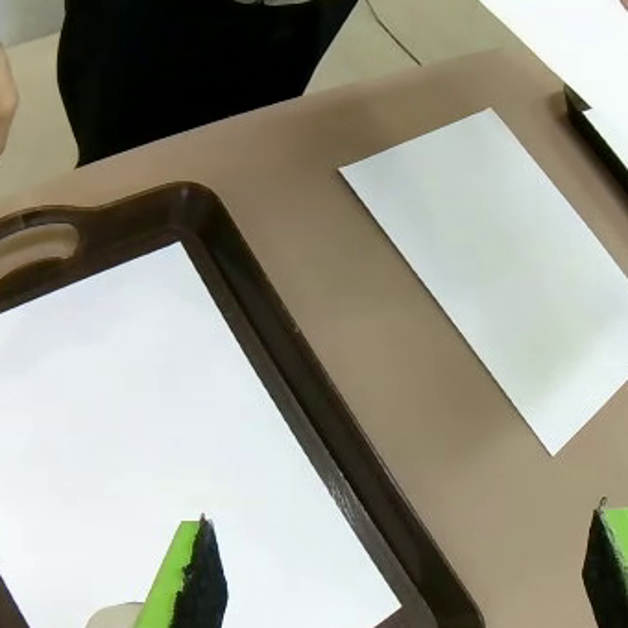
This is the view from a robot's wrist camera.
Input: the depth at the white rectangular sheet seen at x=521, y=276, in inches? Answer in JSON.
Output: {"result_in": 22.9}
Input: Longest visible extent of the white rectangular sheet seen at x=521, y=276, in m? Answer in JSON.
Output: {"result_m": 0.291}
